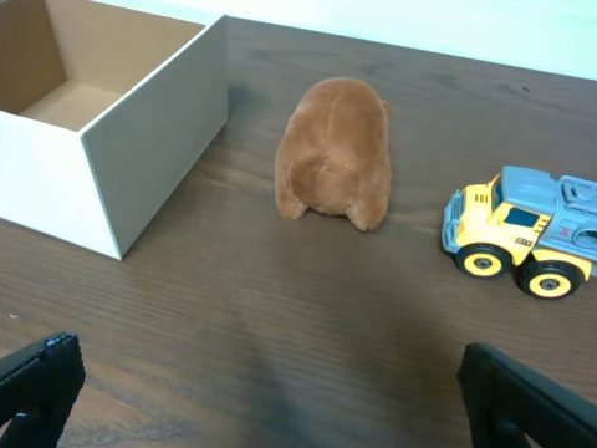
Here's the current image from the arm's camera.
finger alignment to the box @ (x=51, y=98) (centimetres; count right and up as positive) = -21.5, 1.8
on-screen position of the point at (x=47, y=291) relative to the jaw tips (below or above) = above
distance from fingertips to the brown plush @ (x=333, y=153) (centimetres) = 19.4
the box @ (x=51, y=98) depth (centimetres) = 39.4
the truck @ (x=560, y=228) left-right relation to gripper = right
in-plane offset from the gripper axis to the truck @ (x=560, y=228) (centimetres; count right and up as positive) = 17.5, -3.2
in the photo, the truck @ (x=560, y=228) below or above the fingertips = above
